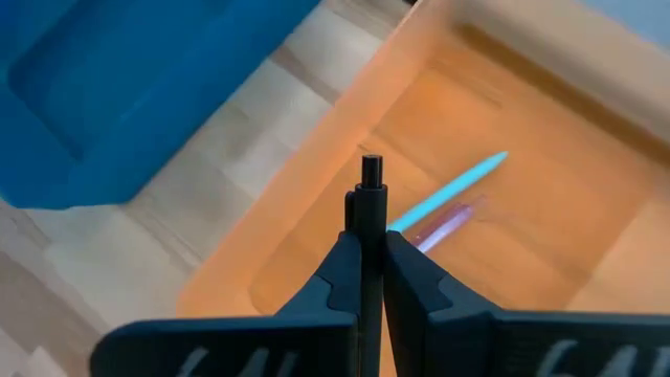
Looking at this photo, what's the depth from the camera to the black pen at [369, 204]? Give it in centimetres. Somewhere near 9.7 cm.
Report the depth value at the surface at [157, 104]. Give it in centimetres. Around 21.0 cm.
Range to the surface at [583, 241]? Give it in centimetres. Looks like 21.5 cm.
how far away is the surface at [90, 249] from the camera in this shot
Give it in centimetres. About 25.6 cm.
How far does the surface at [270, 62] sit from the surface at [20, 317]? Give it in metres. Estimated: 0.270 m.
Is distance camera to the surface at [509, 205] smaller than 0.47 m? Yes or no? Yes
